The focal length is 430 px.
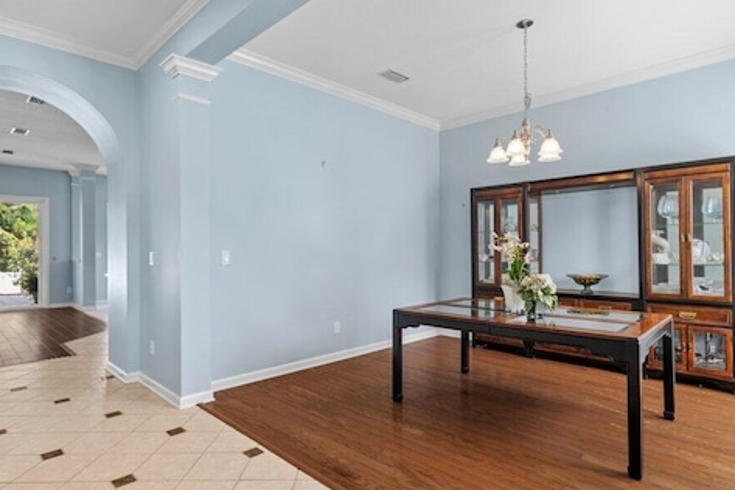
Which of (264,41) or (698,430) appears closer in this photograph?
(698,430)

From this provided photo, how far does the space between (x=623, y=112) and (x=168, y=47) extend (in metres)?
4.37

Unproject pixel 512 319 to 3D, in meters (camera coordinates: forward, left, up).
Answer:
(2.91, -0.98, -0.51)

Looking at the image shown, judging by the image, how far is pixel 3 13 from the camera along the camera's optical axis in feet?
10.4

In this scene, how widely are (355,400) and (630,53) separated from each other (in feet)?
12.8

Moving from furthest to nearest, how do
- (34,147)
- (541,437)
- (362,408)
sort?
1. (34,147)
2. (362,408)
3. (541,437)

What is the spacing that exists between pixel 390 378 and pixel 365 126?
285cm

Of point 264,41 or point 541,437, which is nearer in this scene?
point 541,437

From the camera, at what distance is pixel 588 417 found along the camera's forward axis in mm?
3060

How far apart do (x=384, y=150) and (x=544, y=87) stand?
1918mm

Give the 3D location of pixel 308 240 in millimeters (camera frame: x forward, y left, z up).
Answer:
(4457, 612, 49)

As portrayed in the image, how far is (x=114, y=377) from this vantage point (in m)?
4.18

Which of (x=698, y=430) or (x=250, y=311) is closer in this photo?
(x=698, y=430)

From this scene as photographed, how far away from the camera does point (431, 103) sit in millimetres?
5225

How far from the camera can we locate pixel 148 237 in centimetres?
383

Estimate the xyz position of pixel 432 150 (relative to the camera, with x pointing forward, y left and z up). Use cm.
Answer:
(599, -91, 133)

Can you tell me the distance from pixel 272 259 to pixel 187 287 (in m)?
0.94

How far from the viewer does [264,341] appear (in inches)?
160

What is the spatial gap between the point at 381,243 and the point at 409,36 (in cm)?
241

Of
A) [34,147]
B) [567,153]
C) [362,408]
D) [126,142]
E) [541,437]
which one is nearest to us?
[541,437]

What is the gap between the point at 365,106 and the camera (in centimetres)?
506

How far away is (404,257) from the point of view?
555cm

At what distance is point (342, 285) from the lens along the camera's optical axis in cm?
479
